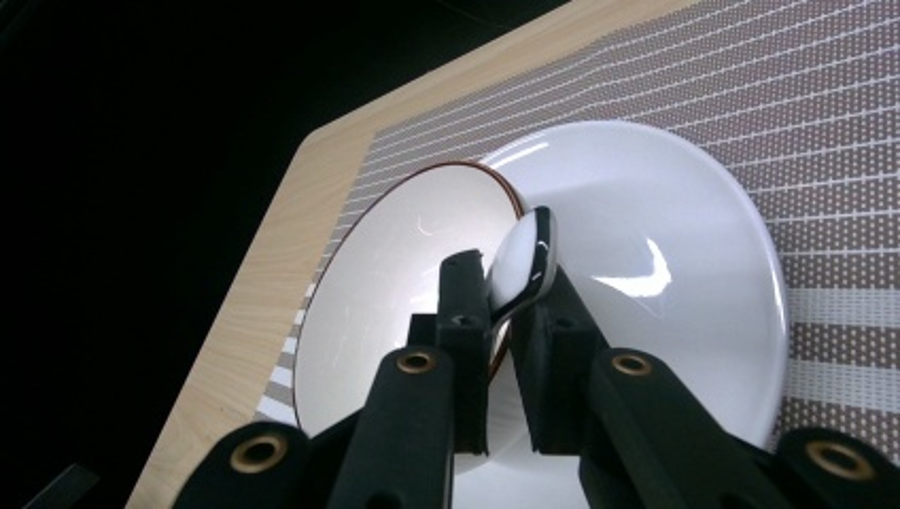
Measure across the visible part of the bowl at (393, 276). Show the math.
Actual size ≈ 11.3 cm
Edge pixels: (293, 384), (489, 172)
Size in pixels = √((489 - 293)² + (384 - 172)²) = 289 px
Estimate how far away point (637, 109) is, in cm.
22.0
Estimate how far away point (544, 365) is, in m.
0.074
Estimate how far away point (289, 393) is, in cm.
31.9
